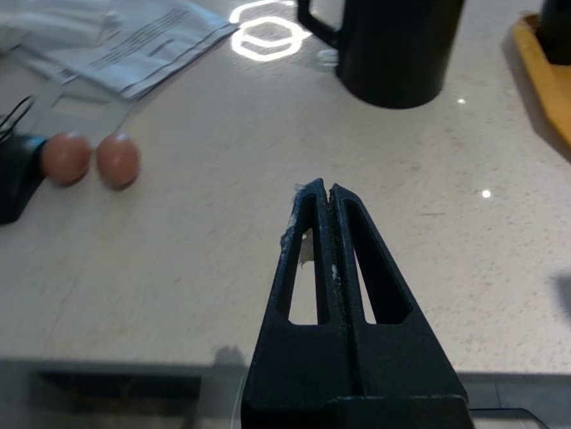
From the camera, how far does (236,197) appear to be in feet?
1.431

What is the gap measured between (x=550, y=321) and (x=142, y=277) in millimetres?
360

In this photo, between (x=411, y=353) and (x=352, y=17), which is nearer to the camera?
(x=411, y=353)

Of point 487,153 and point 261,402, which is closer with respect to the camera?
point 261,402

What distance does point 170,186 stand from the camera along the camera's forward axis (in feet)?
1.465

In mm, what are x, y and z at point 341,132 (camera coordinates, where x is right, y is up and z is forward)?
(65, 95, 486)

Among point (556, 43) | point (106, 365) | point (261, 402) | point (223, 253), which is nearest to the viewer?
point (261, 402)

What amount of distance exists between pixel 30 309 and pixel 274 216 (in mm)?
237

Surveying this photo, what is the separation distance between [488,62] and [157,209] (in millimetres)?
465

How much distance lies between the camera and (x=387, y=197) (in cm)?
43.1

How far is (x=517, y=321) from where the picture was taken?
1.154 feet

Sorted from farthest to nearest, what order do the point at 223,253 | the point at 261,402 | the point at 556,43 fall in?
1. the point at 556,43
2. the point at 223,253
3. the point at 261,402

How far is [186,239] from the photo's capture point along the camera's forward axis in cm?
40.9

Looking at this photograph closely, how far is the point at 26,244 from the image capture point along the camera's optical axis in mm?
411

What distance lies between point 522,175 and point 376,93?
185mm

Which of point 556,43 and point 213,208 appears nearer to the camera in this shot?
point 213,208

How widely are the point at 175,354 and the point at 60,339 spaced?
103 millimetres

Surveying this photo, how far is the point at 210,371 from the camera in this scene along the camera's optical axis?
1.107 feet

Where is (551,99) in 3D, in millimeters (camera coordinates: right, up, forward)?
(301, 129, 467)

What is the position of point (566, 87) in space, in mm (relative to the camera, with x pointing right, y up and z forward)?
(353, 160, 518)

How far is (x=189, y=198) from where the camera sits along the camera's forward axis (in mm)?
437

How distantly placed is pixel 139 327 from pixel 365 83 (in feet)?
1.189

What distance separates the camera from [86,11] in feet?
2.033
